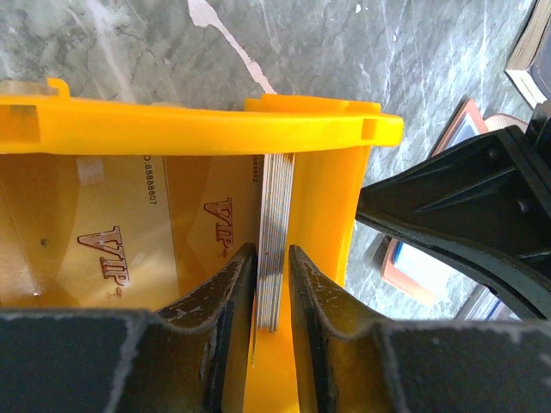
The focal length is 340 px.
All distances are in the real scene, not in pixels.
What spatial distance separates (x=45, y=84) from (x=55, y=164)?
28 mm

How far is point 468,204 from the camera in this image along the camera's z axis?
16.3 centimetres

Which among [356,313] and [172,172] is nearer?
[356,313]

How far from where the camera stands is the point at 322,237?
177mm

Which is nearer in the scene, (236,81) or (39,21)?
(39,21)

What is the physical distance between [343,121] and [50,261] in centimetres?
12.5

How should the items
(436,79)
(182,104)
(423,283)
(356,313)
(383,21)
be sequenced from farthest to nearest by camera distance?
(423,283) → (436,79) → (383,21) → (182,104) → (356,313)

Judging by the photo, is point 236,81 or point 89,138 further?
point 236,81

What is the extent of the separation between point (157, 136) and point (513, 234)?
15.1 cm

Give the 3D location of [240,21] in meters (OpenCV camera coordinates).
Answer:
(-0.015, -0.083, 0.149)

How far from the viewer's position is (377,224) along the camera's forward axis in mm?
186

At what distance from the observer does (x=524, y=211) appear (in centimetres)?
14.8

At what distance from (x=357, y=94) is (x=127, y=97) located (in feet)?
0.43

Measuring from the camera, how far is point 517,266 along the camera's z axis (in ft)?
0.44

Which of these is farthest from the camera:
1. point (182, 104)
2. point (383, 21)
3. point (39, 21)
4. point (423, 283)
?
point (423, 283)

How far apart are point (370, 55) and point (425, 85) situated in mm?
61

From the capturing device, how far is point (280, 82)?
17.0 centimetres

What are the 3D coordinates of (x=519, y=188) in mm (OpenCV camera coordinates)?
(110, -9, 150)

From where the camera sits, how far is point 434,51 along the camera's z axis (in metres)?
0.23

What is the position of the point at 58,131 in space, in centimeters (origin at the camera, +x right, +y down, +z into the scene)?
(-5.0, -1.8, 7.8)

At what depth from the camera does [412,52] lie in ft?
0.71

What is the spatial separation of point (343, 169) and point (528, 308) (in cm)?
10.3

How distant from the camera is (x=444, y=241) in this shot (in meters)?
0.16
